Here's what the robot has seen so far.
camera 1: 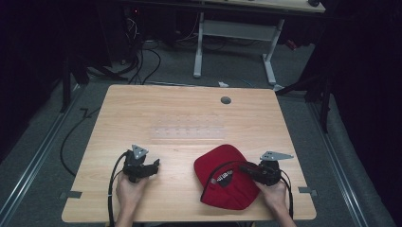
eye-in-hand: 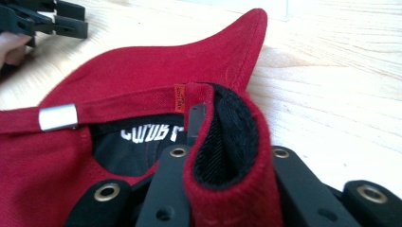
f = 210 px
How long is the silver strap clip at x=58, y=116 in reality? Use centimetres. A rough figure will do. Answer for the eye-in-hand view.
Roughly 3 cm

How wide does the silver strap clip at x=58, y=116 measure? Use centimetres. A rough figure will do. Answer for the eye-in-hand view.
Roughly 2 cm

